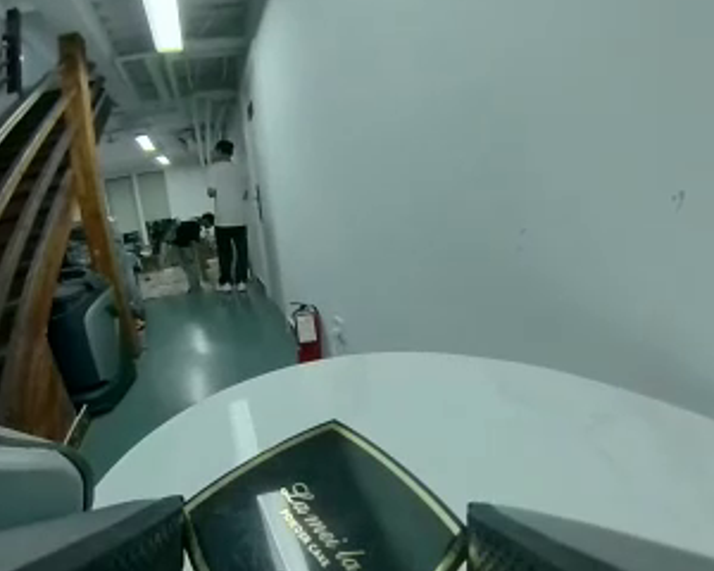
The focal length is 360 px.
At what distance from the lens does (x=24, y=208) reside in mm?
1221

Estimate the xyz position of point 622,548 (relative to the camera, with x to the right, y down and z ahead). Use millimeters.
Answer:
(53, 49, 50)

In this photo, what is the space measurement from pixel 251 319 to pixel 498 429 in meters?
2.994

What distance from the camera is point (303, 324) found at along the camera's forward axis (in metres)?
1.746

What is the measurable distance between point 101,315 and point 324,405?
1.982 m

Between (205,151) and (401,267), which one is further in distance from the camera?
(205,151)

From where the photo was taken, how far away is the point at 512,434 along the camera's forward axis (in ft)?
1.008

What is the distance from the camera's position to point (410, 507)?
0.086m

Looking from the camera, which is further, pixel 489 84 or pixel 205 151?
pixel 205 151

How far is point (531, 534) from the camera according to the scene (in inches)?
2.41

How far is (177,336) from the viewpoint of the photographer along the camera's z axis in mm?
2825

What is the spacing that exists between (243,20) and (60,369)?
2.930 meters

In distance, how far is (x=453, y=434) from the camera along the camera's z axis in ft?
1.040

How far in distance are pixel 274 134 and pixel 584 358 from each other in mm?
2176

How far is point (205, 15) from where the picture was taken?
8.027ft

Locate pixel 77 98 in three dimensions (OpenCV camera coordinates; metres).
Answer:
(-1.803, -1.301, 1.894)

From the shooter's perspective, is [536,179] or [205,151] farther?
[205,151]
